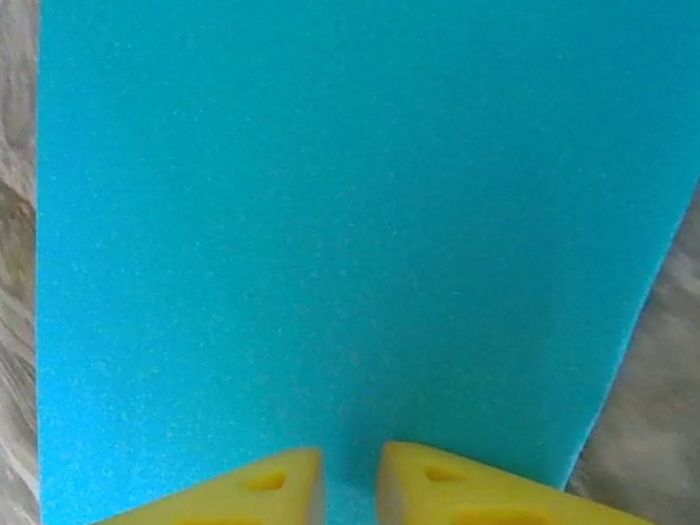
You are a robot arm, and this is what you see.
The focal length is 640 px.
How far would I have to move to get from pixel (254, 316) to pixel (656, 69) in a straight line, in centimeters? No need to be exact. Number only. 6
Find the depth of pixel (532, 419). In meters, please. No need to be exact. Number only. 0.08
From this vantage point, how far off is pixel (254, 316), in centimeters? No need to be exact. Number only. 10
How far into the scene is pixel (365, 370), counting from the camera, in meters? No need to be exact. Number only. 0.09
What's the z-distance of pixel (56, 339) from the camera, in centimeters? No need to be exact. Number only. 13
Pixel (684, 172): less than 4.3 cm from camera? No.
